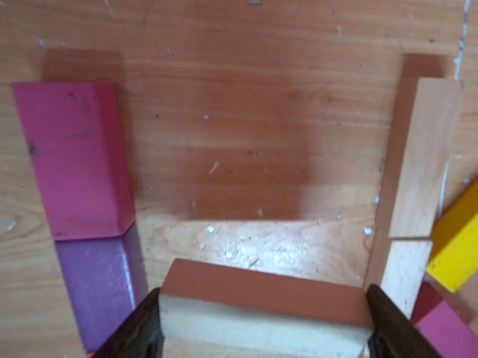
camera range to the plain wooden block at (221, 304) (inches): 3.0
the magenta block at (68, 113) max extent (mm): 60
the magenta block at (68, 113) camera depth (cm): 9.0
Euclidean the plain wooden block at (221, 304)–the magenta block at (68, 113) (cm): 8.6
